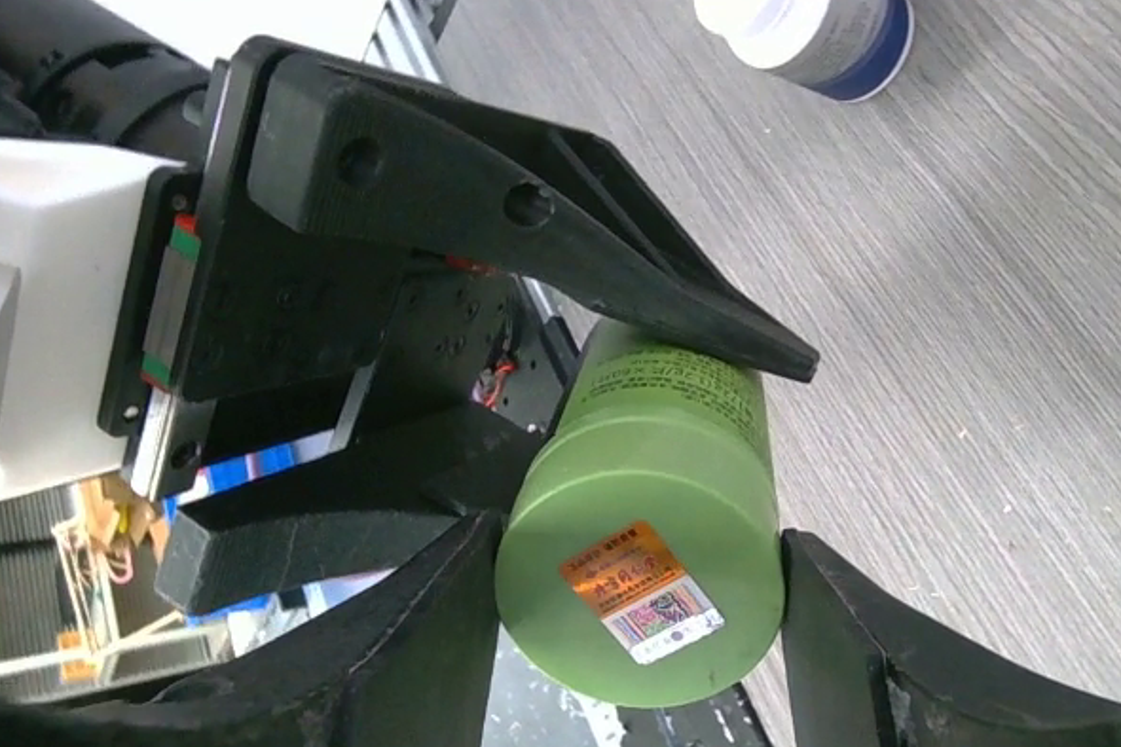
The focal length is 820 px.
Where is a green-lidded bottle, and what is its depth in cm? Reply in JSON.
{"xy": [636, 573], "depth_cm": 13.4}
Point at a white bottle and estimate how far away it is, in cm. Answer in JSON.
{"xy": [826, 35], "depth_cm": 30.5}
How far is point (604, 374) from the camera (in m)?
0.17
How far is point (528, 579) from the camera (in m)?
0.14
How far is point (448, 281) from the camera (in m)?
0.18
